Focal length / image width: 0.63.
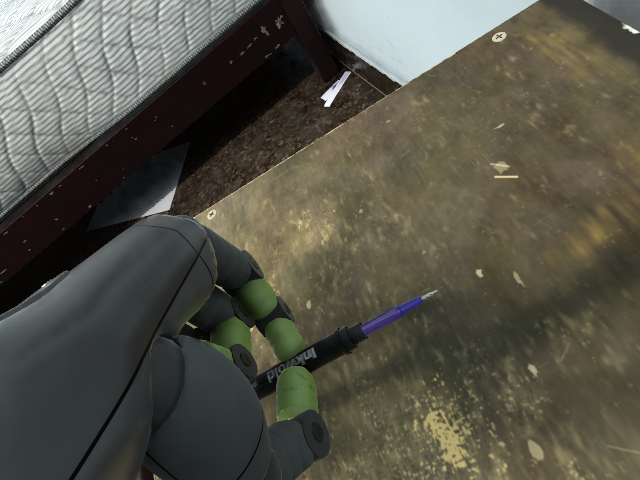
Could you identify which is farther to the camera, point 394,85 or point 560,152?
point 394,85

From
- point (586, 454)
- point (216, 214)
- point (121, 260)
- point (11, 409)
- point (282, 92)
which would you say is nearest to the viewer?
point (11, 409)

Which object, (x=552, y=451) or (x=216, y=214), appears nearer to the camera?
(x=552, y=451)

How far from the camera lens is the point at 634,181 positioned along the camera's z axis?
181mm

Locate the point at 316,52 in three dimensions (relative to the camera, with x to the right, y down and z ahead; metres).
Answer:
(-0.007, -0.385, 0.838)

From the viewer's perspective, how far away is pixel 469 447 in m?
0.162

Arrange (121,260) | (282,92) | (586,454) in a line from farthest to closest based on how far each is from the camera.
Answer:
(282,92)
(586,454)
(121,260)

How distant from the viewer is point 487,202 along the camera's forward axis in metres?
0.208

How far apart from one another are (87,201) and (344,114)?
549mm

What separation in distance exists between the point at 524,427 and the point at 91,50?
0.774 meters

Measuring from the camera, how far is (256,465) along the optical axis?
10.5cm

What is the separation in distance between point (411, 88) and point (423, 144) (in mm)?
52

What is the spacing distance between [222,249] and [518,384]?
12.9cm

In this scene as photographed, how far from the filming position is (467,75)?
10.06 inches

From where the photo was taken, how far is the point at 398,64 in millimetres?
645

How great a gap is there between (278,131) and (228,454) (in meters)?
0.851

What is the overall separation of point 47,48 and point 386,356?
28.68 inches

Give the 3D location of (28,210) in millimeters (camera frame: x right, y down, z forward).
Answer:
(-562, -57, 788)

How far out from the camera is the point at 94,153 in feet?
2.540

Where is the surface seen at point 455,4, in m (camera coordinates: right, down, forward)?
(0.134, -0.233, 0.405)

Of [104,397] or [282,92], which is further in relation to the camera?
[282,92]

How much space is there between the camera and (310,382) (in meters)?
0.162

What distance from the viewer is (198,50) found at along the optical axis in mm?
737
